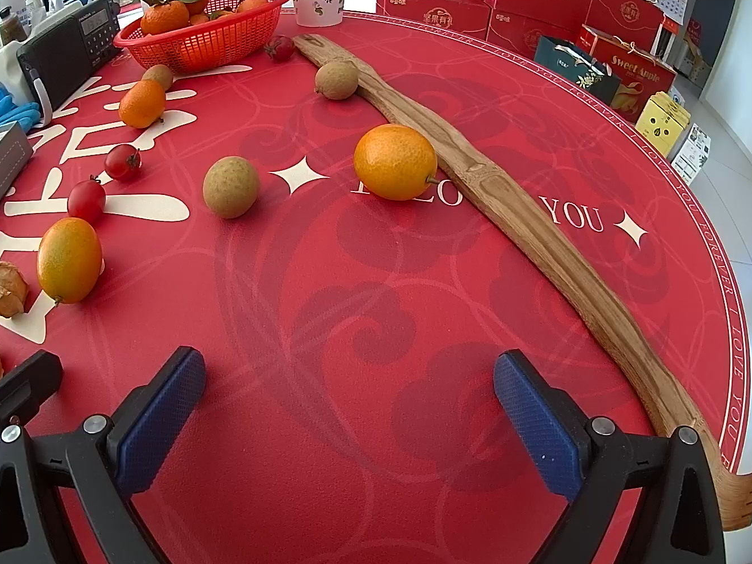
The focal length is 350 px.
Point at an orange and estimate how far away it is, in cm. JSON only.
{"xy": [394, 159], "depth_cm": 13.8}
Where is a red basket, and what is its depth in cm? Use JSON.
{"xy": [218, 42], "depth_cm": 22.4}
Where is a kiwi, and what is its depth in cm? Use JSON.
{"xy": [337, 78], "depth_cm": 19.8}
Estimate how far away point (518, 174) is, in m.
0.175
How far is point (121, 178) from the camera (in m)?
0.165
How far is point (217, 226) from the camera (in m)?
0.151
